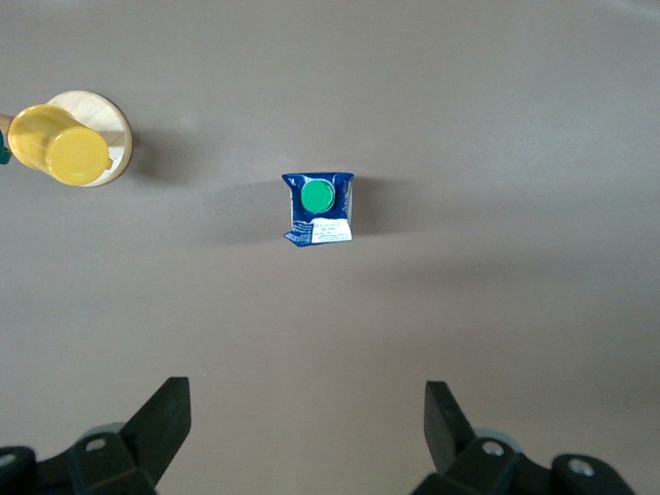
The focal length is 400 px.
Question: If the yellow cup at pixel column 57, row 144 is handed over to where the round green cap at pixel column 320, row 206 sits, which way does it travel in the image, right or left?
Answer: right

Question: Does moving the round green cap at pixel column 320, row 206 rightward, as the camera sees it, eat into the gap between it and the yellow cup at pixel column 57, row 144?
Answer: no

